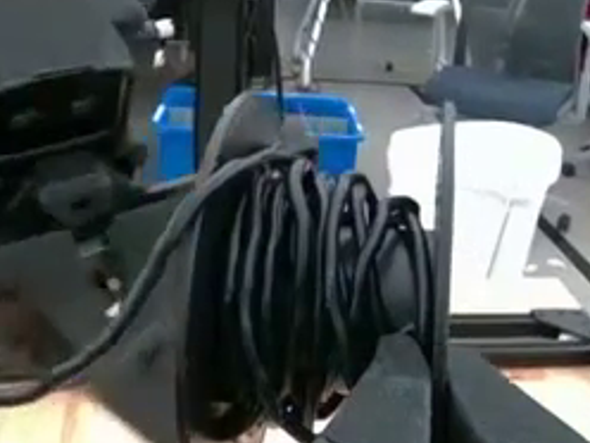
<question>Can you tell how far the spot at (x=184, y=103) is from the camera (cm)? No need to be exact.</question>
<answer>227 centimeters from the camera.</answer>
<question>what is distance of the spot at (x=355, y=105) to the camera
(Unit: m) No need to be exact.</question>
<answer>Its depth is about 4.09 meters.</answer>
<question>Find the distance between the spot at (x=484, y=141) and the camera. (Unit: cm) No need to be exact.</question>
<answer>Roughly 191 centimeters from the viewpoint.</answer>
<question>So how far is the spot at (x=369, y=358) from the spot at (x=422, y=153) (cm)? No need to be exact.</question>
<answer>About 172 centimeters.</answer>
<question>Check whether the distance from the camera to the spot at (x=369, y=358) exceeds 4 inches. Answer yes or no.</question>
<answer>yes</answer>
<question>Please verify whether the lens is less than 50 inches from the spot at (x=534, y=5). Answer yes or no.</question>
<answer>no</answer>
